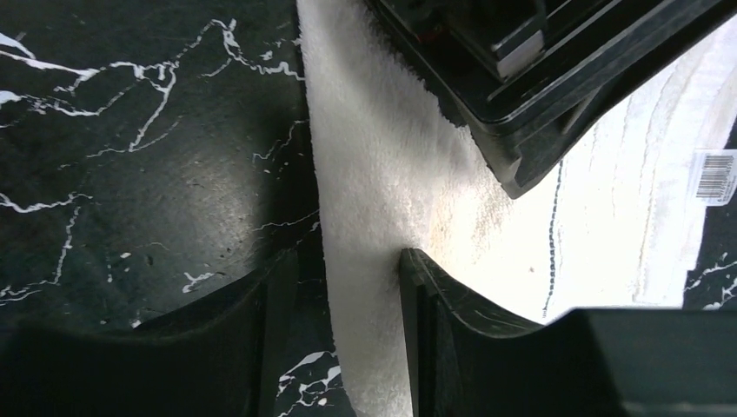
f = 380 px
[request] tcp to the towel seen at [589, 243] along the approach axis, how far
a: 2.6 centimetres
b: 18.5 centimetres
c: 9.6 centimetres
d: 5.0 centimetres
[reply] a
[request] Identify whether the towel is left or right of the gripper in the image.
a: right
b: left
[reply] a
[request] how far forward must the claw go to be level with the tag
a: 9.1 centimetres
b: 5.0 centimetres
c: 30.2 centimetres
d: 16.6 centimetres
[reply] b
